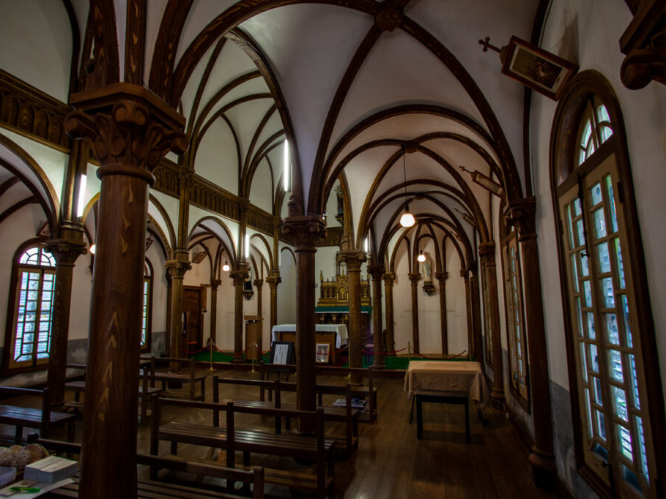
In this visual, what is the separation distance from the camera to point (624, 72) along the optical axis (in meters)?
1.70

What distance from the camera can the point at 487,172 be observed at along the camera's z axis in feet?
28.4

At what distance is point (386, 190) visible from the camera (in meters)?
12.0

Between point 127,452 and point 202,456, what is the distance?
3482 mm

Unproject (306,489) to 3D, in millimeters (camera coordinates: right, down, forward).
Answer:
(-266, 2386, 3781)

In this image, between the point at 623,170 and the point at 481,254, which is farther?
the point at 481,254

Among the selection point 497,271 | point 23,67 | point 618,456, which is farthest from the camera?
point 497,271

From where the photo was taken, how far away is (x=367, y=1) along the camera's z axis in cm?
475

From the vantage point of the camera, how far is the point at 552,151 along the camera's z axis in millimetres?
4145

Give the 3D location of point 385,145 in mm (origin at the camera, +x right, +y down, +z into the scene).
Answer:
(1211, -2454, 8991)

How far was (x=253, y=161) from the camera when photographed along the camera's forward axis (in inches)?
528

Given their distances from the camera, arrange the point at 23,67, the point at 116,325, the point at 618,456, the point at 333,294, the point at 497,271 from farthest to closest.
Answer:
the point at 333,294
the point at 497,271
the point at 23,67
the point at 618,456
the point at 116,325

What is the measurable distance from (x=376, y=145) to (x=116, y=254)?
7.02 m

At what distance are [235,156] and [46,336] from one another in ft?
25.5

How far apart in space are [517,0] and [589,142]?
198 centimetres

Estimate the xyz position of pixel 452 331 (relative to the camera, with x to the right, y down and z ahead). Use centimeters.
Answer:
(545, 373, 1760)

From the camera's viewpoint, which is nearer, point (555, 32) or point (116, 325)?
point (116, 325)

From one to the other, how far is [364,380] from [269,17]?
30.9ft

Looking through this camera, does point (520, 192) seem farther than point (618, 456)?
Yes

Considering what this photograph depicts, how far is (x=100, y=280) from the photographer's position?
8.26 ft

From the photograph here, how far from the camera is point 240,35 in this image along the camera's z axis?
16.9 feet

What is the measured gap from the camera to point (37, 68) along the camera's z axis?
6656mm

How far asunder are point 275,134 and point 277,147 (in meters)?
2.10
